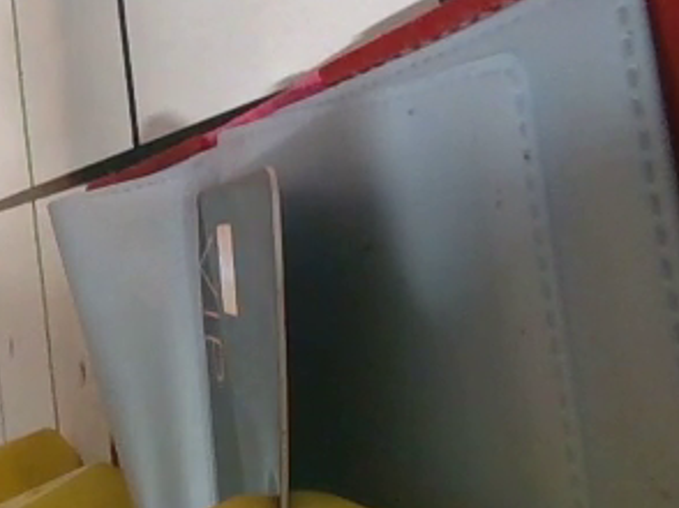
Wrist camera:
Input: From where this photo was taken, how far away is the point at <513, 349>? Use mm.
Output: By my estimate, the point at <513, 349> is 76 mm from the camera.
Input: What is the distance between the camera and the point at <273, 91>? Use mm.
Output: The depth of the point at <273, 91> is 121 mm.
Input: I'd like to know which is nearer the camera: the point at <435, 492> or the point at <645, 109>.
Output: The nearer to the camera, of the point at <435, 492> and the point at <645, 109>, is the point at <645, 109>.
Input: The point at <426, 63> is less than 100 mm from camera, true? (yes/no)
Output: yes
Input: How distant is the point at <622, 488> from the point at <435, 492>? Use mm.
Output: Measured point to point, the point at <435, 492> and the point at <622, 488> are 24 mm apart.
